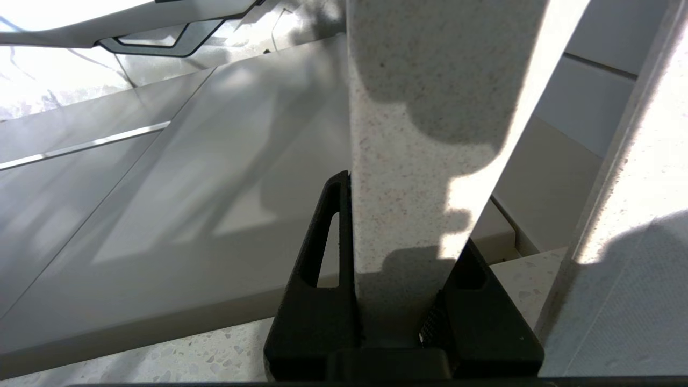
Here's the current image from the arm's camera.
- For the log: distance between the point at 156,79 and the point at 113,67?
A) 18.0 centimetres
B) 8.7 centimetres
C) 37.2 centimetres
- B) 8.7 centimetres
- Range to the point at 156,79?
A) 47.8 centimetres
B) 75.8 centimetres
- B) 75.8 centimetres
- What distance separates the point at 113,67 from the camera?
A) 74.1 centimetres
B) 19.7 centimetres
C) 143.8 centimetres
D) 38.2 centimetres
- A) 74.1 centimetres
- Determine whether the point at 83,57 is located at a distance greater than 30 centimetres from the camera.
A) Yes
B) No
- A) Yes
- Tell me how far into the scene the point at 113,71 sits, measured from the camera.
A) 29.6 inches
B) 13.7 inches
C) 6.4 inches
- A) 29.6 inches
